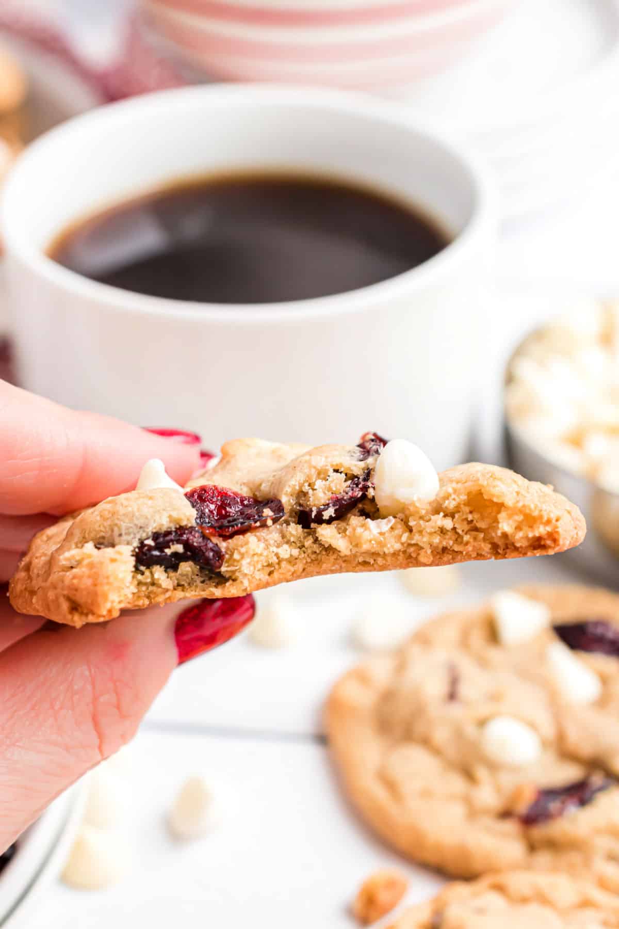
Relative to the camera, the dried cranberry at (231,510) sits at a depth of 20.8 cm.
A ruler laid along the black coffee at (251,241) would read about 7.7 cm.
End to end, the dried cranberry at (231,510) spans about 1.1 cm.
